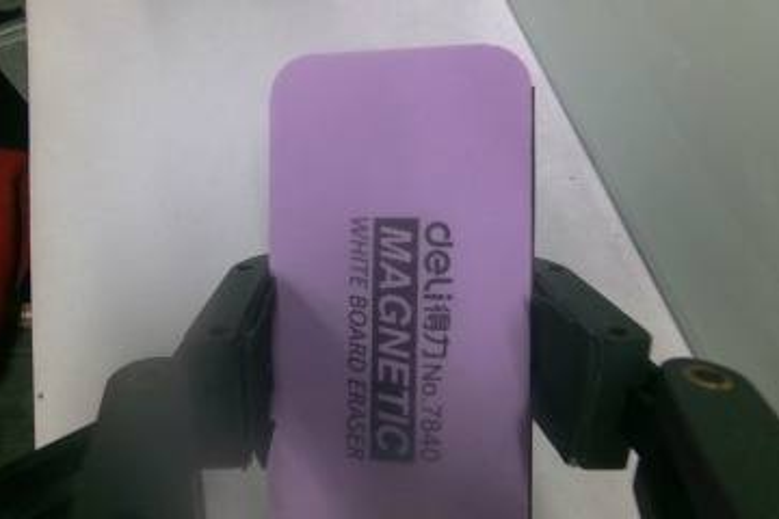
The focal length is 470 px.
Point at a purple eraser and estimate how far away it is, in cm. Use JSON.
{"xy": [401, 124], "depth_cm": 8.4}
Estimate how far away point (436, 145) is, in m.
0.083
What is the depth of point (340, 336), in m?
0.084
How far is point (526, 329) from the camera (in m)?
0.080
